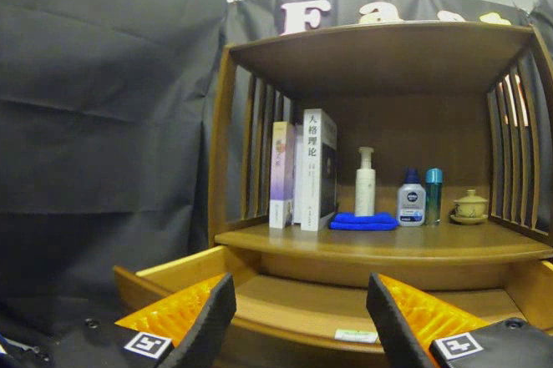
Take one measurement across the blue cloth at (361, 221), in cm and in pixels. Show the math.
Physical size ≈ 13.1 cm
Edge pixels: (332, 221), (396, 221)
Size in the image = 396 − 332 = 64 px
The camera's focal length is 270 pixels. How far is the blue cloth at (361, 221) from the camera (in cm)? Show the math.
Depth = focal length × physical size ÷ size in the image = 270 × 13.1 ÷ 64 = 55.3 cm
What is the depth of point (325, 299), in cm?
40.7
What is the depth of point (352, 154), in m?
0.723
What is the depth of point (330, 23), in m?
1.687
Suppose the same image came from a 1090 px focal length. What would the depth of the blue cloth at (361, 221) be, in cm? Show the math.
Depth = focal length × physical size ÷ size in the image = 1090 × 13.1 ÷ 64 = 223.1 cm
